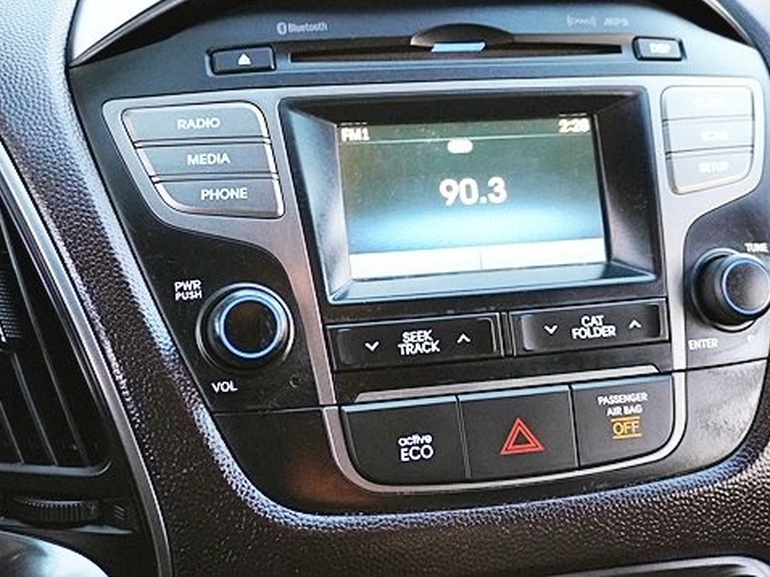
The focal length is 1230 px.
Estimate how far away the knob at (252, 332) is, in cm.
39.1
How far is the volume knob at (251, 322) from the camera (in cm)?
39.1
